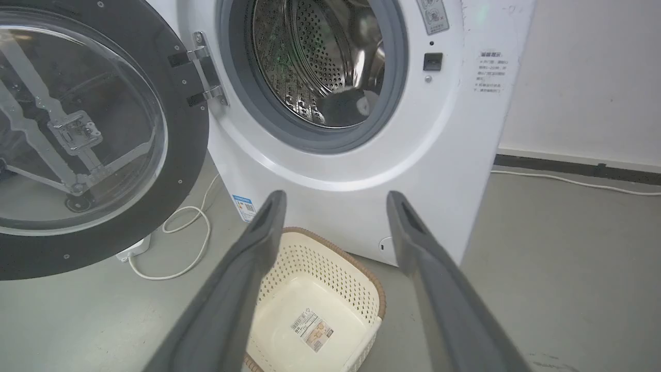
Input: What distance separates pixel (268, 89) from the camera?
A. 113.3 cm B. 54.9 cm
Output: B
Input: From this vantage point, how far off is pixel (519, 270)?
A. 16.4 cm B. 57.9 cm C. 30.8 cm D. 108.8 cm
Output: B
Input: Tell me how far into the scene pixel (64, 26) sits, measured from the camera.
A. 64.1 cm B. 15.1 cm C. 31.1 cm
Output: C
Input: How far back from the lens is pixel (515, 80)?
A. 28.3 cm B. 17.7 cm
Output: A
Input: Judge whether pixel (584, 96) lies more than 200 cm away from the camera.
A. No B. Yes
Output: A
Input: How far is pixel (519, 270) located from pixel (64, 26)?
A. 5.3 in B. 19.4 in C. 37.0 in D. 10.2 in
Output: C
